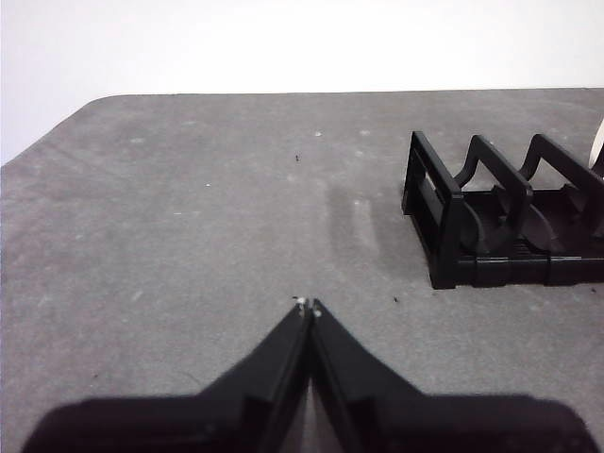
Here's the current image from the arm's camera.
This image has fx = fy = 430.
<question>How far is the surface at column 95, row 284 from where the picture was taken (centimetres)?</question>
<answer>About 31.7 cm</answer>
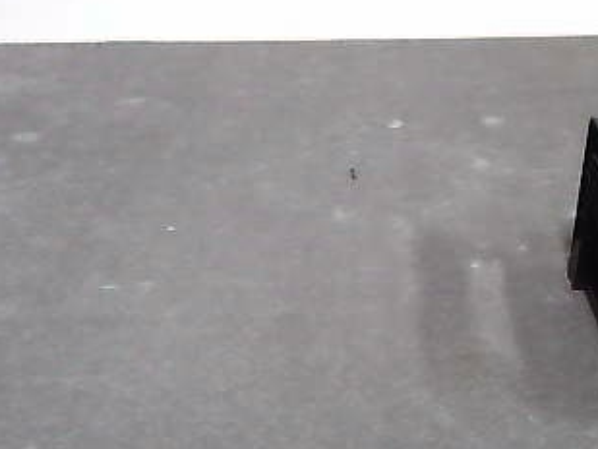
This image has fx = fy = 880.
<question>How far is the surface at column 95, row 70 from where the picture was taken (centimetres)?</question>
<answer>About 71.2 cm</answer>
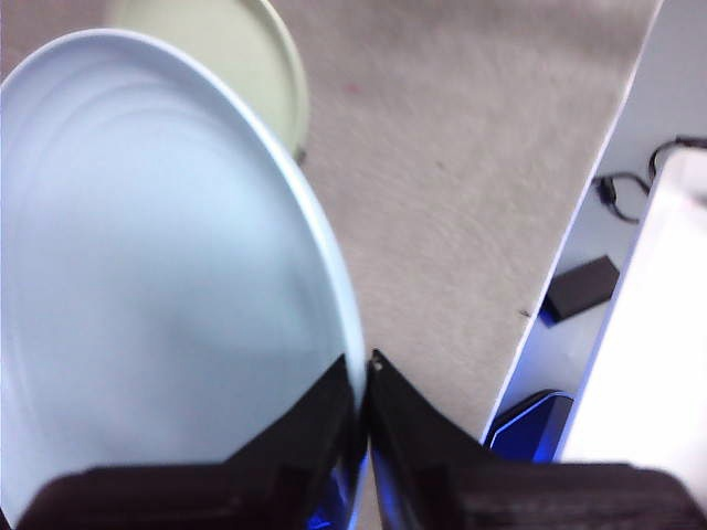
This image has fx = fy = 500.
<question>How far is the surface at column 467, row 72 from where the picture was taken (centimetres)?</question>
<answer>About 50.4 cm</answer>
